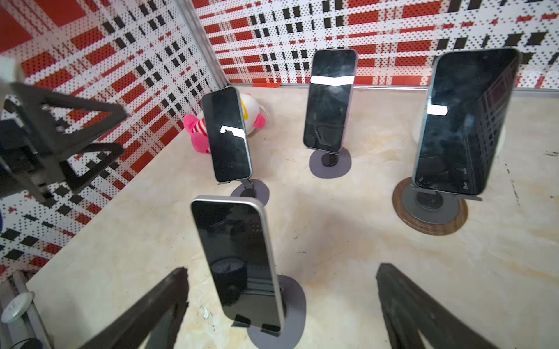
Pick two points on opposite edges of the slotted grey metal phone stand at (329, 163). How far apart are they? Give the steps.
True size: about 8.2 cm
Opposite edges: (309, 165), (351, 162)
Size in the image = sqrt((351 - 309)^2 + (165 - 162)^2) = 42 px
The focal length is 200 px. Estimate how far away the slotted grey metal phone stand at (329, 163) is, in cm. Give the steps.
Depth = focal length * true size / size in the image = 200 * 8.2 / 42 = 39.0 cm
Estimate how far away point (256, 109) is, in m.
0.488
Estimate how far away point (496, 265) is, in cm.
23.5
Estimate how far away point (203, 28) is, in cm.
66.2
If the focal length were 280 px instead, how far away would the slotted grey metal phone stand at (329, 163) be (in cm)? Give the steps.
Depth = focal length * true size / size in the image = 280 * 8.2 / 42 = 54.7 cm
